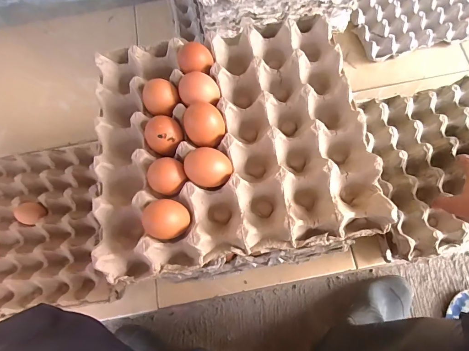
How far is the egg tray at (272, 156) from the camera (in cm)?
36.2
